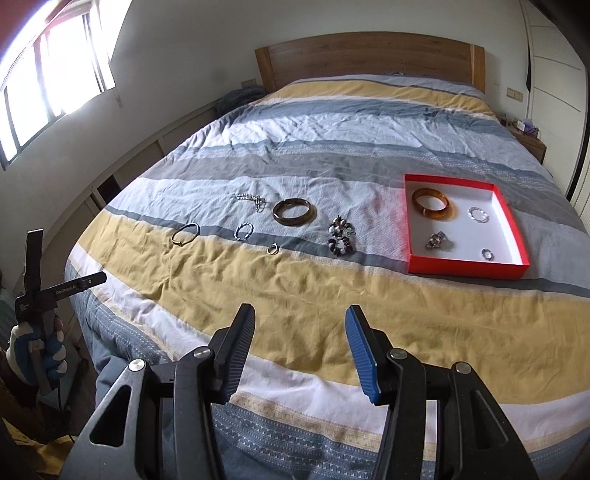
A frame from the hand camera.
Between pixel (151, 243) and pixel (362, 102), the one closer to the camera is pixel (151, 243).
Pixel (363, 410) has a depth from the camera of 18.3 centimeters.
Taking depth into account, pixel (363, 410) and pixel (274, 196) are 41.2 centimeters apart.
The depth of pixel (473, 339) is 20.3 centimeters.
